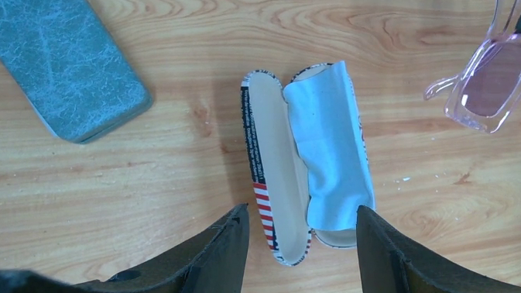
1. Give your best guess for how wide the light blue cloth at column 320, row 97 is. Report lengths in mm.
roughly 58 mm
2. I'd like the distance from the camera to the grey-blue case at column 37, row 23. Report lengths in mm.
roughly 220 mm
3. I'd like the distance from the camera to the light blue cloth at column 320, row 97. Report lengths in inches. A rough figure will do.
roughly 11 in
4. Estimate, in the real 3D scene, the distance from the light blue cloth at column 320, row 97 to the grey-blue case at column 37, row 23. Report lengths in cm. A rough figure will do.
roughly 21 cm
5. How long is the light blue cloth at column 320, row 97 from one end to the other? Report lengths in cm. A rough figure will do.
roughly 14 cm
